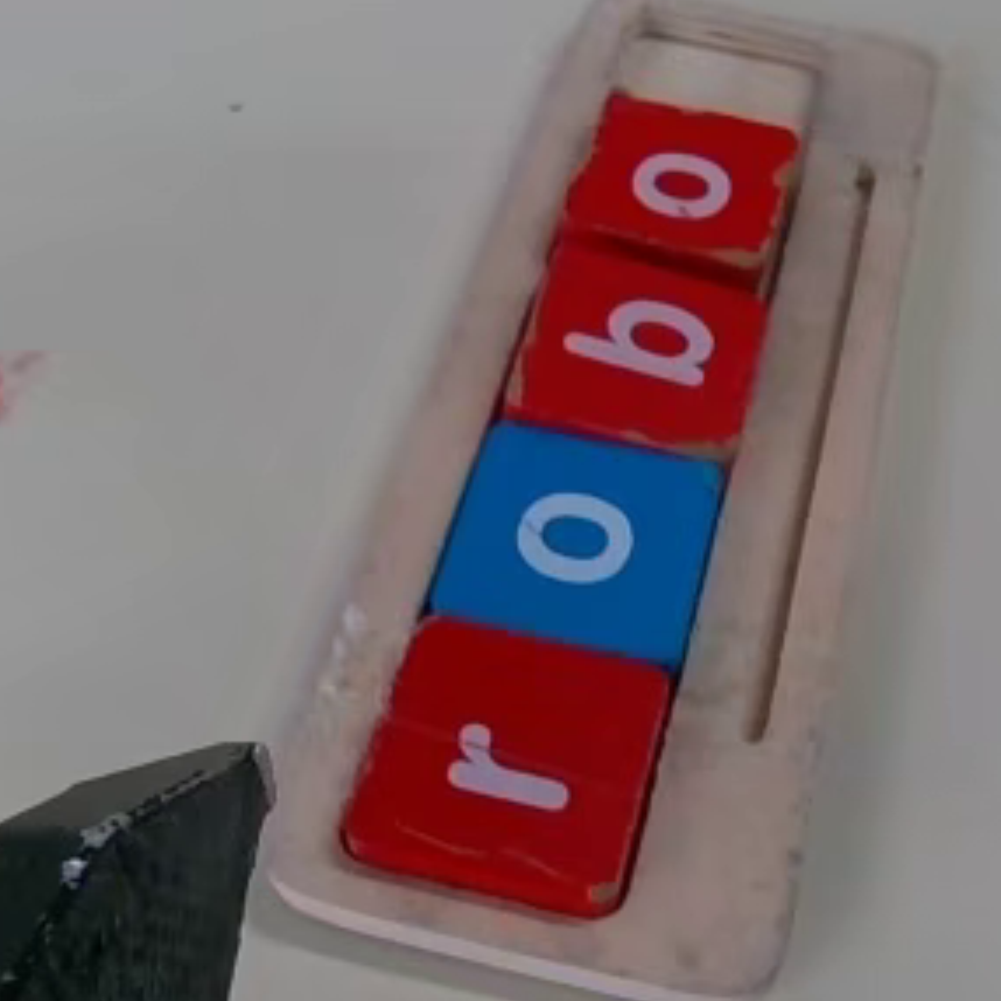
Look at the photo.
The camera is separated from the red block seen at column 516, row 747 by 15.7 cm.
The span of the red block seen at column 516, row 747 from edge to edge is 3.1 cm.
